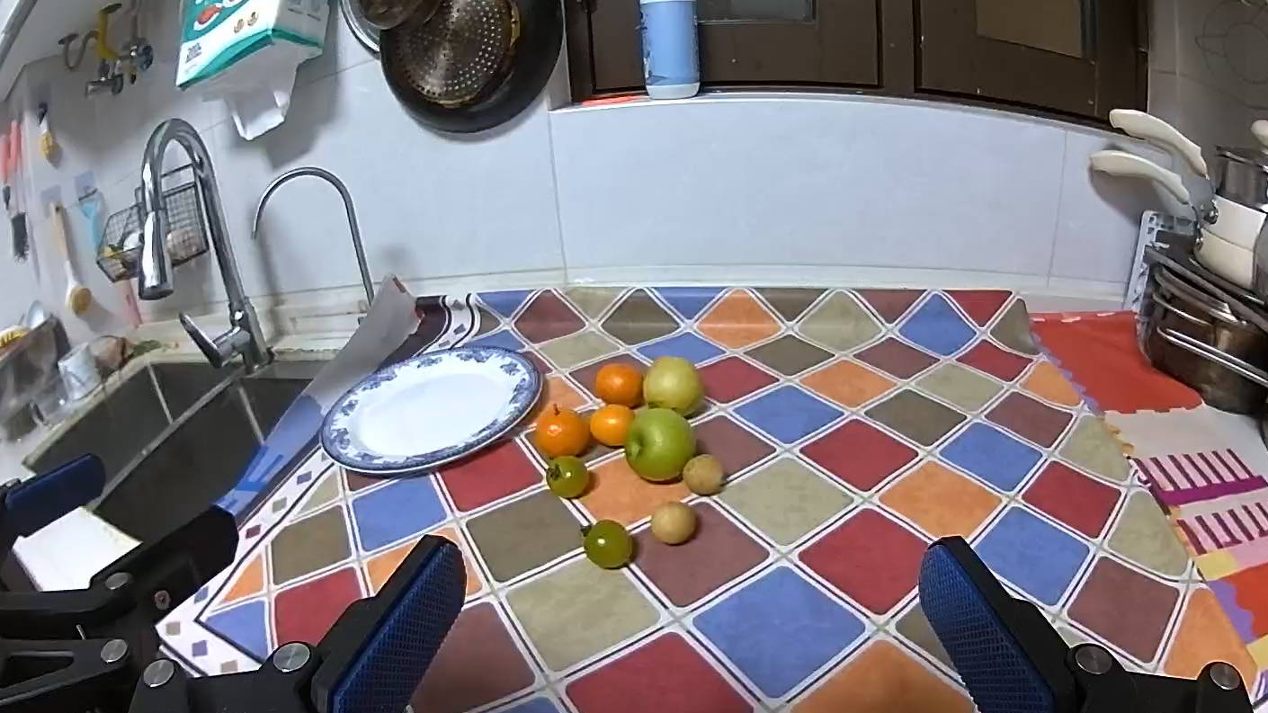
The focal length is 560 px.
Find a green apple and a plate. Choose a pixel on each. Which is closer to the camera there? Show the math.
Green apple: at (661, 443), depth ≈ 36.3 cm
Plate: at (425, 410), depth ≈ 47.8 cm
Depths: 36.3 < 47.8
Closer to the camera: green apple
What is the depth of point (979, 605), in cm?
8.0
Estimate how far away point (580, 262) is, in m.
0.629
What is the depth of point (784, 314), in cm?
58.8
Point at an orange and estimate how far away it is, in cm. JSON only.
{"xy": [611, 423], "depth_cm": 41.3}
